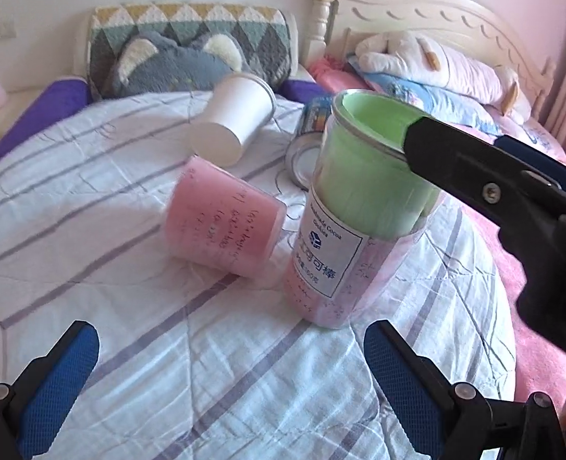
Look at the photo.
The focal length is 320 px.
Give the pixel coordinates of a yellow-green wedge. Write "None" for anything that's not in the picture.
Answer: None
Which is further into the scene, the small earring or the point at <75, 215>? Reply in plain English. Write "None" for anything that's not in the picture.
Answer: None
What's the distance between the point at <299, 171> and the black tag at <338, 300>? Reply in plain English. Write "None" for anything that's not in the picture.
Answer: None
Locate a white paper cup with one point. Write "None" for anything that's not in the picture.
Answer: <230, 125>
